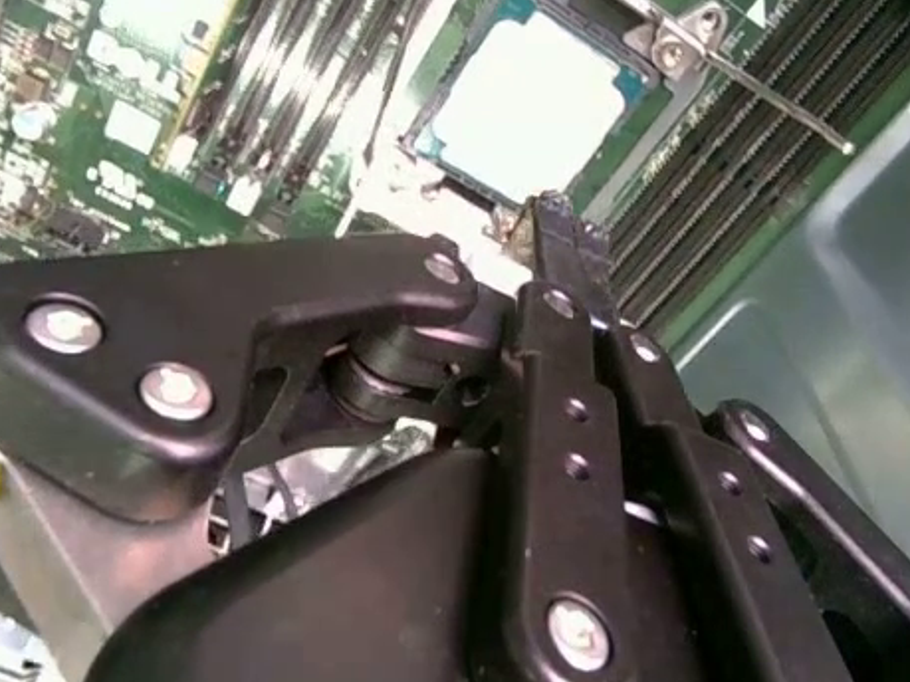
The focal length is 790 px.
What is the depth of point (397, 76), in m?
0.220
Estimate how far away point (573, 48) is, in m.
0.211
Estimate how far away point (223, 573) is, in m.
0.061
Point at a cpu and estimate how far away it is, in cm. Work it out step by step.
Location: (532, 106)
Edge pixels: (482, 180), (577, 39)
Apparent size = √((577 − 482)² + (180 − 39)²) = 170 px
Real size ≈ 4.8 cm
Distance from the camera = focal length × real size / apparent size = 790 × 4.8 / 170 = 22.3 cm
